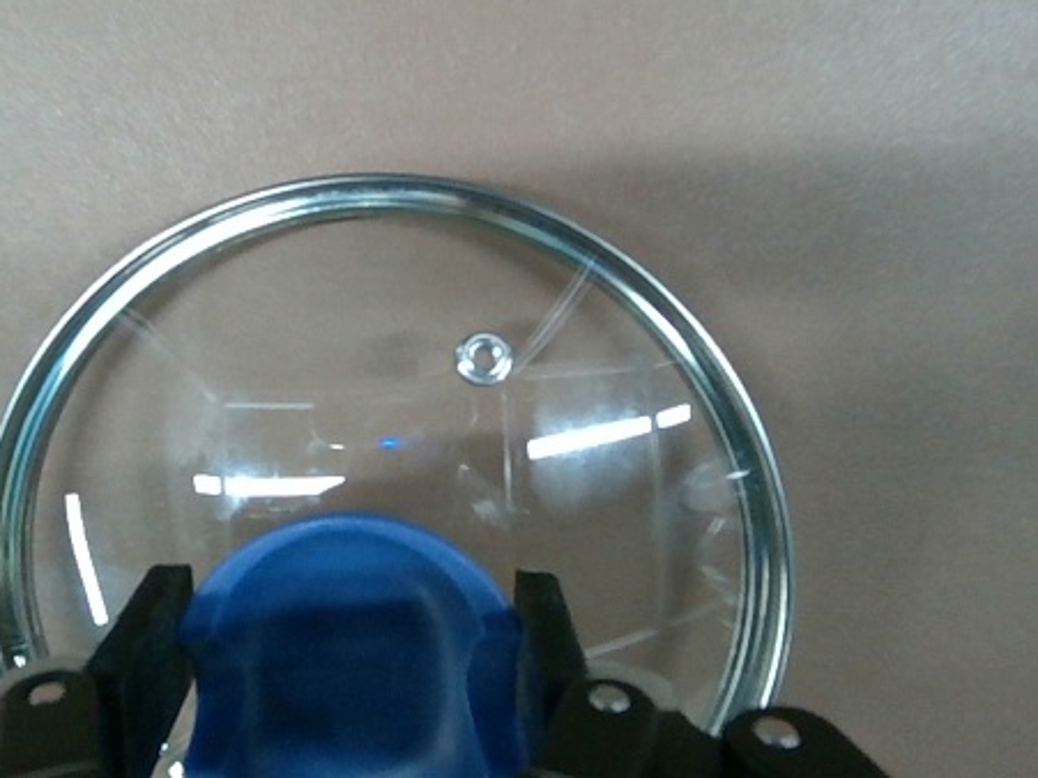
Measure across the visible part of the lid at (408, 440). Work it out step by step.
True size ≈ 16.6 cm
Opposite edges: (9, 409), (775, 469)
Size in pixels = √((775 − 9)² + (469 − 409)²) = 768 px
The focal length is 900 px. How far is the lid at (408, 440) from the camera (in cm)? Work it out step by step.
Depth = focal length × true size ÷ size in pixels = 900 × 16.6 ÷ 768 = 19.5 cm
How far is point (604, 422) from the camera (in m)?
0.195
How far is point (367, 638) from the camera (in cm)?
15.3
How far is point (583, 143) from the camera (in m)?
0.194
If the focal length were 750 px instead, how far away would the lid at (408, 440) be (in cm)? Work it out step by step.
Depth = focal length × true size ÷ size in pixels = 750 × 16.6 ÷ 768 = 16.2 cm
